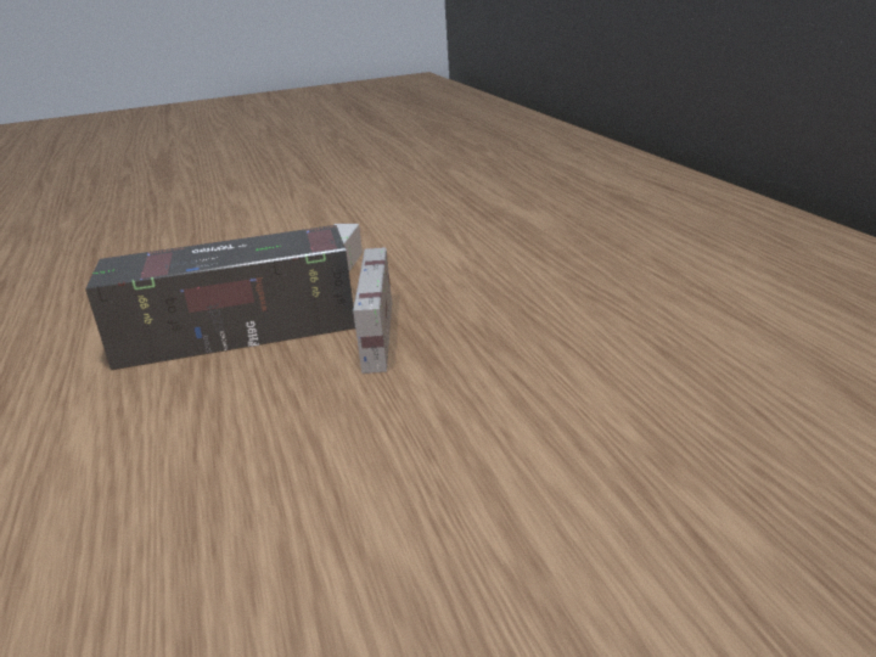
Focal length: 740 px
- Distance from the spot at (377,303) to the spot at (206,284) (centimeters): 13.1 cm
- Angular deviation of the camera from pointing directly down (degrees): 63 deg
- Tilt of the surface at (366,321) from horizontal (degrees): 90 deg
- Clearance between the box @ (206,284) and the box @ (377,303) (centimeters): 0.9 cm
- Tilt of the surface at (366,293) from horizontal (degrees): 0 deg
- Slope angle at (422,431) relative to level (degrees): 0 deg
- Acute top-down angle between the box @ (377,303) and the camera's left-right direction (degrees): 89 deg
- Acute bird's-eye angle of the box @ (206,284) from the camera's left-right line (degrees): 14 deg
